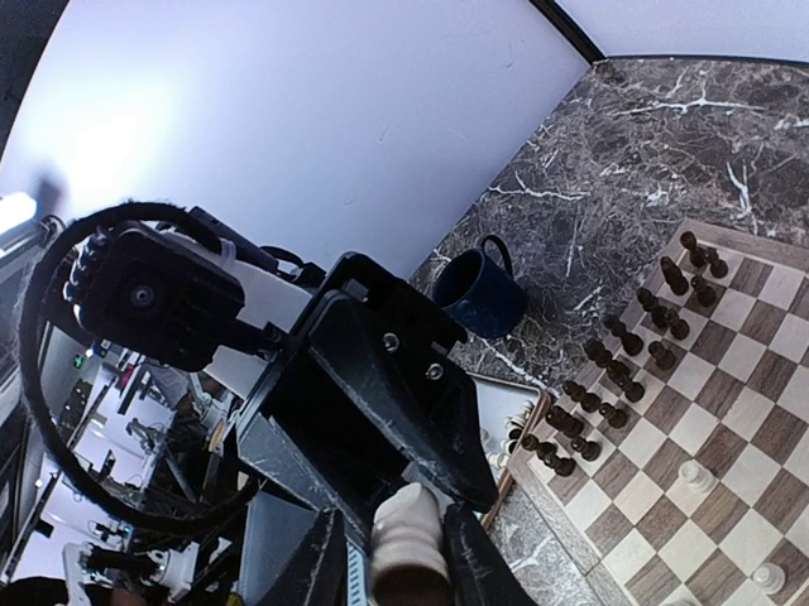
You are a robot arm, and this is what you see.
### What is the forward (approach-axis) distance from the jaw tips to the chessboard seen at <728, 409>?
around 111 millimeters

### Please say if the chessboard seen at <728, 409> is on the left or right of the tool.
right

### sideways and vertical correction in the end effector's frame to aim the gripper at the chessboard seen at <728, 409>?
224 millimeters to the right / 73 millimeters down

